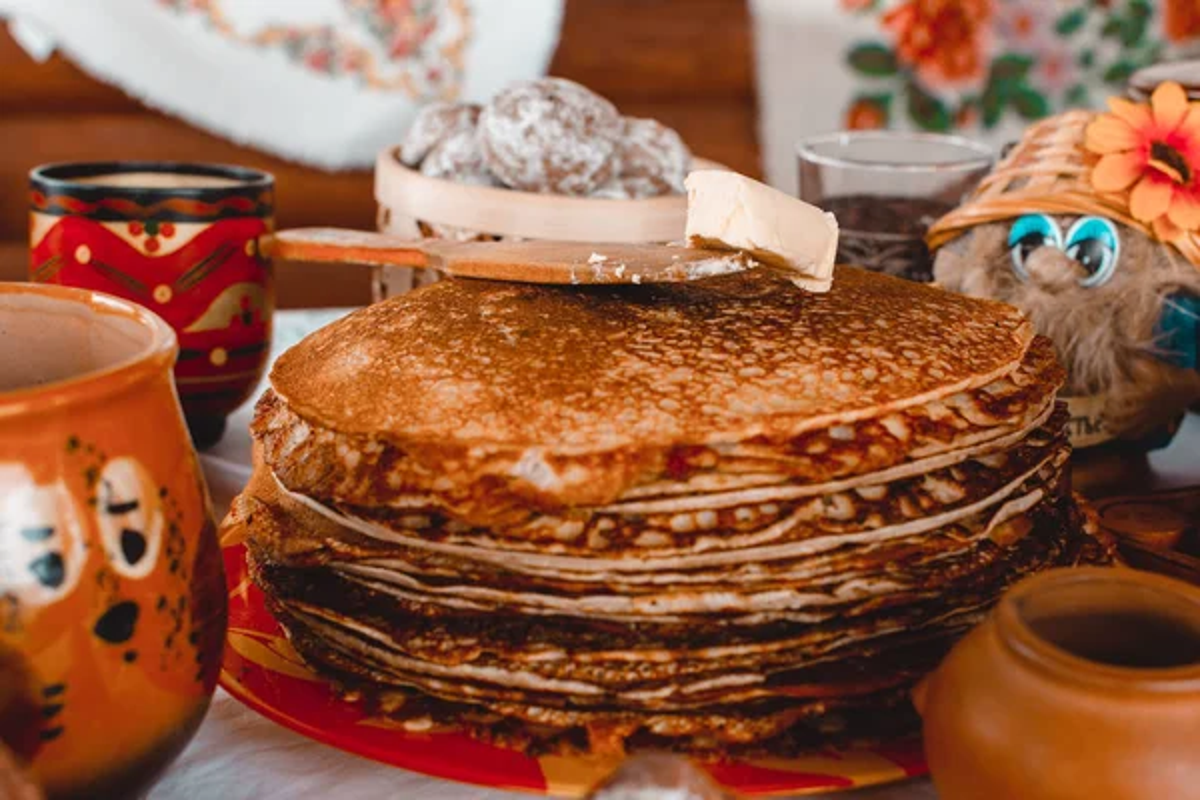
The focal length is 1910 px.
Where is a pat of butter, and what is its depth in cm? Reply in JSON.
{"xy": [763, 227], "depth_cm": 52.9}
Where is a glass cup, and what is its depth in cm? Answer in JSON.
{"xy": [889, 193], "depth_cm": 77.8}
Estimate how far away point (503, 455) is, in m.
0.49
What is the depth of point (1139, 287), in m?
0.69
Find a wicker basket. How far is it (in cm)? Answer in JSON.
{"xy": [511, 217], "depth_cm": 71.0}
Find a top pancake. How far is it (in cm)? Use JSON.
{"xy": [643, 359], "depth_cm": 51.7}
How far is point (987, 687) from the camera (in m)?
0.45
